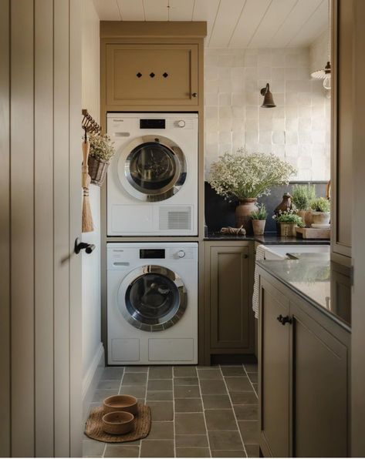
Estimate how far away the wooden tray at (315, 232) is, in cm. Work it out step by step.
Opposite edges: (296, 233), (330, 233)
Real size ≈ 26.2 cm
Size in pixels = 330 − 296 = 34 px
Focal length ≈ 480 px
Depth = focal length × real size / size in pixels = 480 × 26.2 / 34 = 369.9 cm
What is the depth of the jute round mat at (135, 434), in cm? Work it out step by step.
Opposite edges: (84, 429), (151, 421)
Real size ≈ 37.2 cm
Size in pixels = √((151 − 84)² + (429 − 421)²) = 67 px
Depth = focal length × real size / size in pixels = 480 × 37.2 / 67 = 266.5 cm
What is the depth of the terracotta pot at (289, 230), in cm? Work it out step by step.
Opposite edges: (279, 226), (297, 226)
Real size ≈ 14.1 cm
Size in pixels = 297 − 279 = 18 px
Depth = focal length × real size / size in pixels = 480 × 14.1 / 18 = 376.0 cm
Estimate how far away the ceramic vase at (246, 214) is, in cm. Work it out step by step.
Opposite edges: (255, 198), (247, 234)
Real size ≈ 31.6 cm
Size in pixels = √((255 − 247)² + (234 − 198)²) = 37 px
Depth = focal length × real size / size in pixels = 480 × 31.6 / 37 = 409.9 cm
